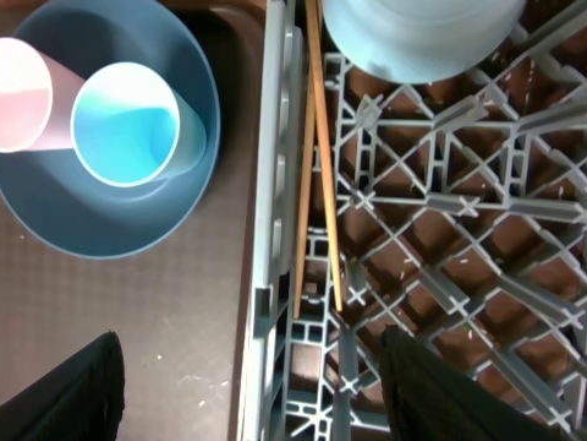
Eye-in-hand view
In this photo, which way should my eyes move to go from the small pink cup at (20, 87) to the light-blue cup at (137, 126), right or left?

right

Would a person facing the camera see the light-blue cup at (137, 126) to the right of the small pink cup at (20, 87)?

no

